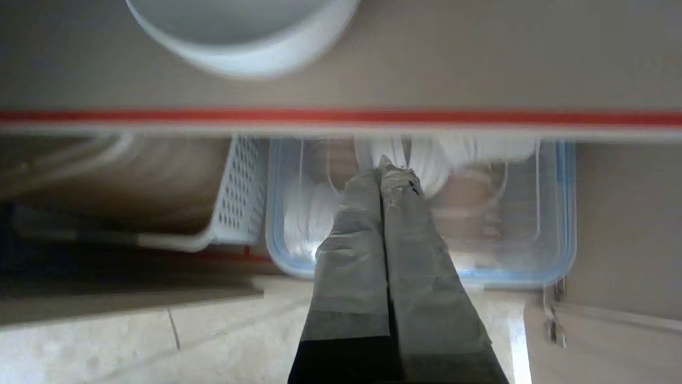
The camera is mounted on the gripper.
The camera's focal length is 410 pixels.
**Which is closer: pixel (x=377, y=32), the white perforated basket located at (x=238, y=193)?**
pixel (x=377, y=32)

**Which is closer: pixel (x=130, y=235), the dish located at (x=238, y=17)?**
dish located at (x=238, y=17)

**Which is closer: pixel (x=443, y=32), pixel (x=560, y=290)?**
pixel (x=443, y=32)

